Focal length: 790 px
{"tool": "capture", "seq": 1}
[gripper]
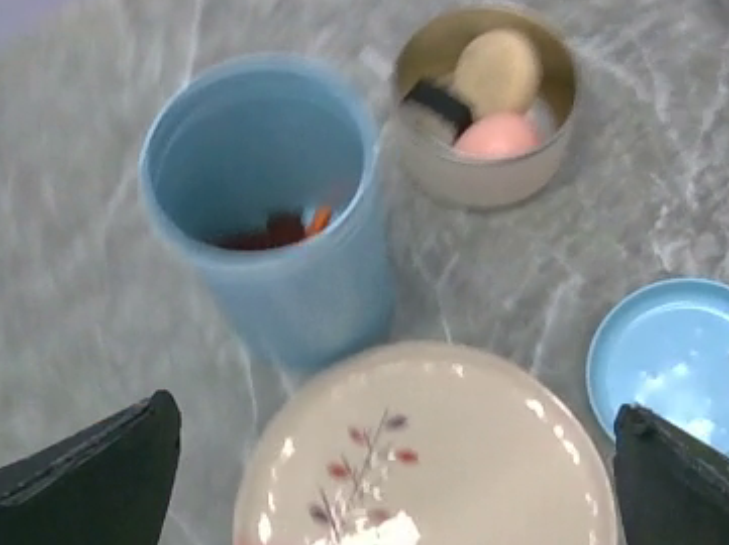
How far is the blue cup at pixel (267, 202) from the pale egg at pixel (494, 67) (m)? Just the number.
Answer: 0.164
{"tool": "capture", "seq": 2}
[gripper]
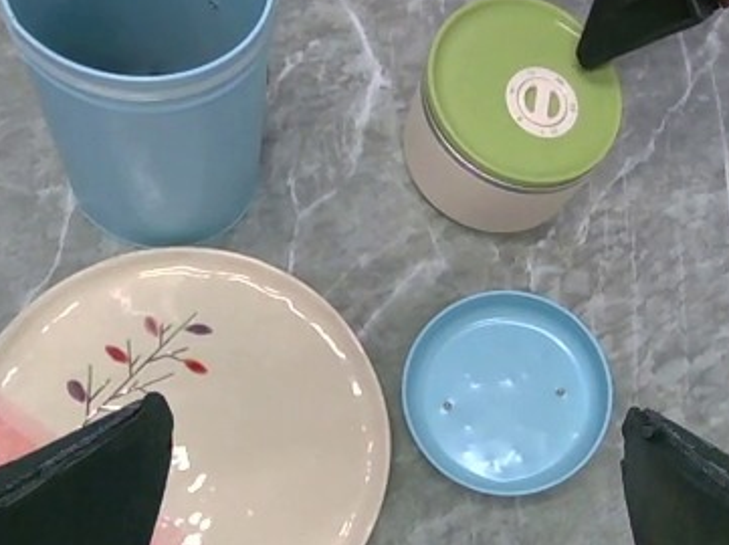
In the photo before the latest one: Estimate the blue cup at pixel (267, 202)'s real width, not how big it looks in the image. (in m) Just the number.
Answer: 0.095
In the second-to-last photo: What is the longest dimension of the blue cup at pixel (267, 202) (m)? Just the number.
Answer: 0.179
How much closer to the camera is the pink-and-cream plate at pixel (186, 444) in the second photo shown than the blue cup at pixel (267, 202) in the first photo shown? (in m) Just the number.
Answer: 0.070
